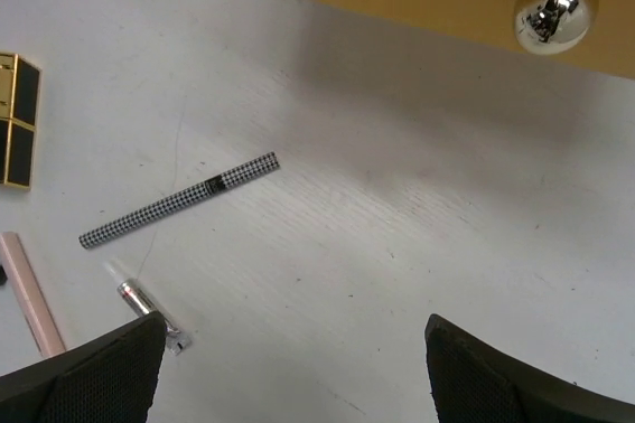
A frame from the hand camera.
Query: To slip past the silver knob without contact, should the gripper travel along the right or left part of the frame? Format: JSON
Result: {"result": "left"}
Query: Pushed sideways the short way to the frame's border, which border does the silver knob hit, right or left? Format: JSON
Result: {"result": "right"}
